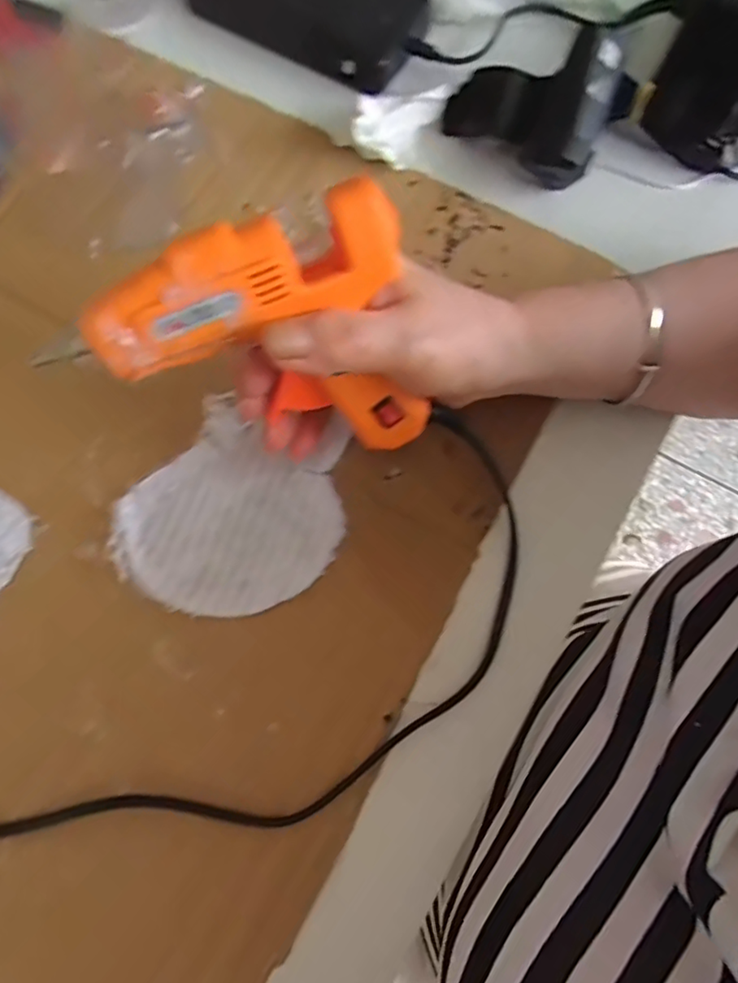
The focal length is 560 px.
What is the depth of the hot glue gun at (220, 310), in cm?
22.7
